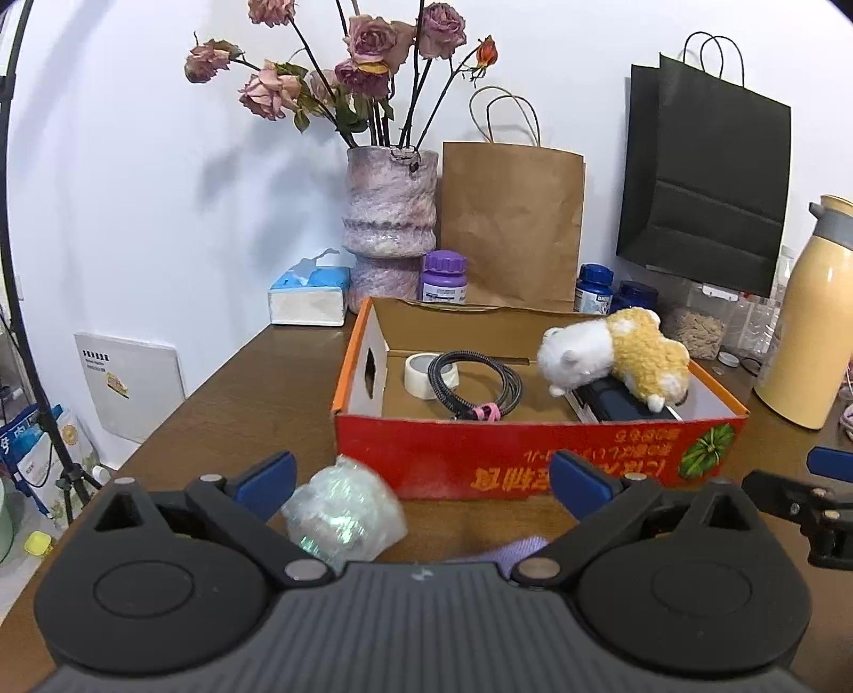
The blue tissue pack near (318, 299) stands 6.2 cm high.
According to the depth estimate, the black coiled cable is 37.6 cm from the camera.
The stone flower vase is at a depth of 48.7 cm.
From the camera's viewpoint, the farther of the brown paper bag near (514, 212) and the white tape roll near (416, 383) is the brown paper bag.
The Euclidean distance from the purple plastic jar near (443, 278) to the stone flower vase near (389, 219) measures 10.5 cm.
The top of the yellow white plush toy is 11.1 cm above the table.
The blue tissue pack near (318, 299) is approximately 6.9 cm in width.
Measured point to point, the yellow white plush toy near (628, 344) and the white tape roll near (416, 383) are 19.7 cm apart.
